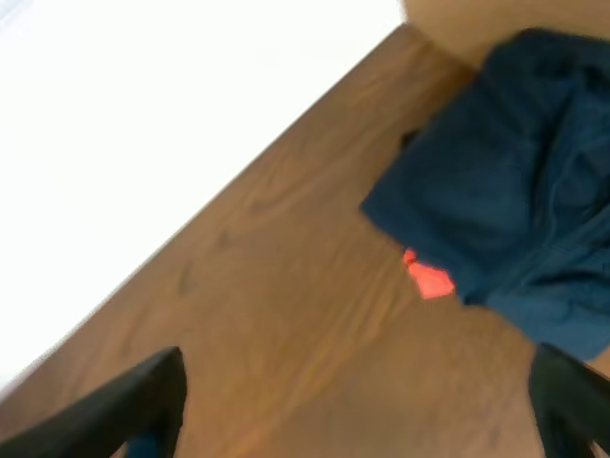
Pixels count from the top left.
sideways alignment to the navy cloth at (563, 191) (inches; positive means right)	7.6
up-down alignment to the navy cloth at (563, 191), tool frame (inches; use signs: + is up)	-2.3
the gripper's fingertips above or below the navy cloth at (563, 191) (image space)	below
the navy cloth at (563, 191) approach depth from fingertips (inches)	11.5
